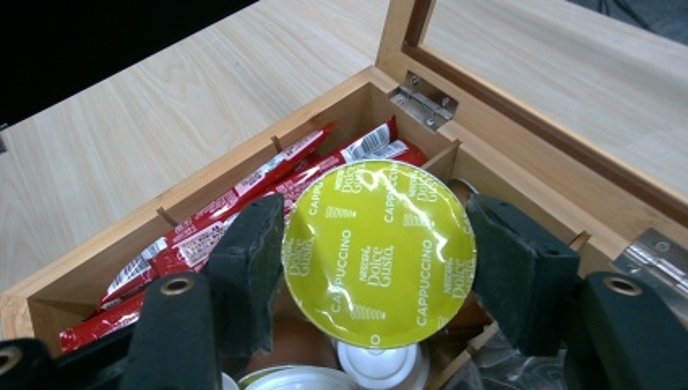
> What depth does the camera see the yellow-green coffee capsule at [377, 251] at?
8.3 centimetres.
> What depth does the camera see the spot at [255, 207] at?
8.9 centimetres.
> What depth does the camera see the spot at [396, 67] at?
20.9 centimetres.
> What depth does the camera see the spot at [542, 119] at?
16.1 centimetres.
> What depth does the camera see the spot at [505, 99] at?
16.9 centimetres.
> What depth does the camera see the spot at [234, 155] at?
19.1 centimetres.
